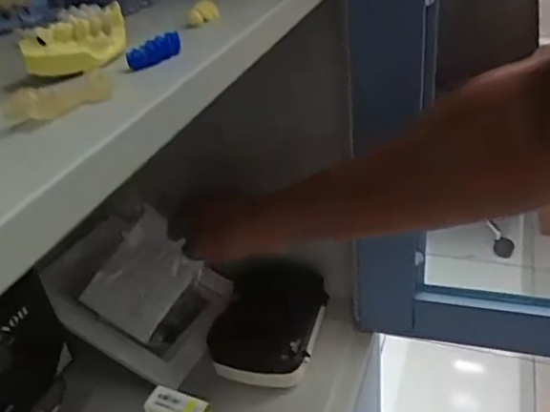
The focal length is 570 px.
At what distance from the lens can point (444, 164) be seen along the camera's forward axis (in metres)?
0.413

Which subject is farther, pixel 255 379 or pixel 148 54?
pixel 255 379

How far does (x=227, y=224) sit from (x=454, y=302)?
265 millimetres

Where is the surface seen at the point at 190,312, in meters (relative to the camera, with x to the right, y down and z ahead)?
(-0.101, 0.127, 0.678)

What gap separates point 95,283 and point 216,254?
0.172 meters

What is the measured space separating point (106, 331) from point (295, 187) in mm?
282

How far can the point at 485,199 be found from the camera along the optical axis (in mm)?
414

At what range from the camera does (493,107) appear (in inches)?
14.36

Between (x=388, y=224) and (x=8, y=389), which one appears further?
(x=8, y=389)

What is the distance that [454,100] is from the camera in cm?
38.1

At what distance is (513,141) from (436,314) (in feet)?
0.962

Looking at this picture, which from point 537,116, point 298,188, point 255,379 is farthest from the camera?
point 255,379

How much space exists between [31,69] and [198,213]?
285 millimetres

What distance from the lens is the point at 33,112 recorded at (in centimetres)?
22.8

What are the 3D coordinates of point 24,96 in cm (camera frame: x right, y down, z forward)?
(-9.9, -4.3, 22.4)

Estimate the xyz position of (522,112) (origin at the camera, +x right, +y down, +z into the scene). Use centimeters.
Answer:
(15.4, -5.9, 35.3)

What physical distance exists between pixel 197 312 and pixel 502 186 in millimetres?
402

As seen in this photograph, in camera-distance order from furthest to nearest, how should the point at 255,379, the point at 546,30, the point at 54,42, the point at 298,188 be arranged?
the point at 546,30, the point at 255,379, the point at 298,188, the point at 54,42

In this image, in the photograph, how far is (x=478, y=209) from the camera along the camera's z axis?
0.421 meters

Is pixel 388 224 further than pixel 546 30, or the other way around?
pixel 546 30

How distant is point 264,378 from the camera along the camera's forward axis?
58.3 centimetres

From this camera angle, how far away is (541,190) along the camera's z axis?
388 mm

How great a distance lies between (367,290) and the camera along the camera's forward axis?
661 mm
